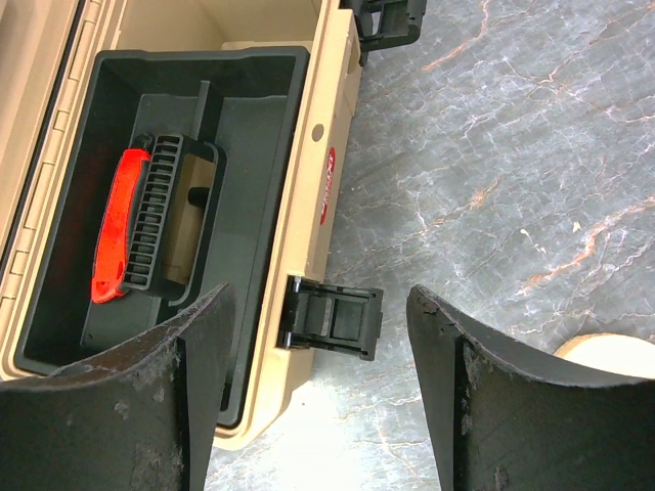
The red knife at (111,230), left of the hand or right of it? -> left
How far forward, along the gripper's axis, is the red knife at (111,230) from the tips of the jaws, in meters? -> 0.155 m
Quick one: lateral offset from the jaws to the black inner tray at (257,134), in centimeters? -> left 5.6 cm
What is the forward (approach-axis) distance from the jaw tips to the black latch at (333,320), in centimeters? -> 6.9 cm
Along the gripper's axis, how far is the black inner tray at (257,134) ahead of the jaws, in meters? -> 0.220 m
